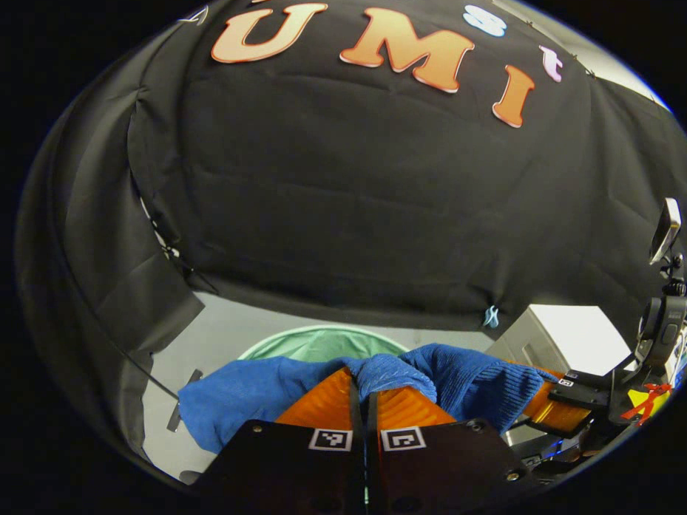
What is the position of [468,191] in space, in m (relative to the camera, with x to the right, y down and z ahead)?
(0.370, -0.229, 0.611)

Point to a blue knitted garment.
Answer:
(240,399)

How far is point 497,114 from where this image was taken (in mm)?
431

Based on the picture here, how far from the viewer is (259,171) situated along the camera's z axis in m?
0.65

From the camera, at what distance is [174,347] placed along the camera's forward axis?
69.2 cm

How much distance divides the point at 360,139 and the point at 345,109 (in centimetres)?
10.5

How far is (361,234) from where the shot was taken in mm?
766

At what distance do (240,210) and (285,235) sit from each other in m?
0.19

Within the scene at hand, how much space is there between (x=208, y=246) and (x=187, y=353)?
499 mm

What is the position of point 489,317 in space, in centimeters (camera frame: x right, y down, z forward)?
(72.9, 34.5, 98.8)

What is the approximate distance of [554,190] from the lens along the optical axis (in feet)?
1.72

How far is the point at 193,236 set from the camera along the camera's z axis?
825 mm

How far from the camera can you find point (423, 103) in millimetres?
464

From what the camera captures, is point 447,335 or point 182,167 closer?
point 182,167

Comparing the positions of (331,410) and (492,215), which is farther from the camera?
(492,215)

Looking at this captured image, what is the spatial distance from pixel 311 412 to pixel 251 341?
0.86 m

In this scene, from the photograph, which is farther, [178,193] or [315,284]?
[315,284]

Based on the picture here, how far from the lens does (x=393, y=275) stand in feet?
2.85
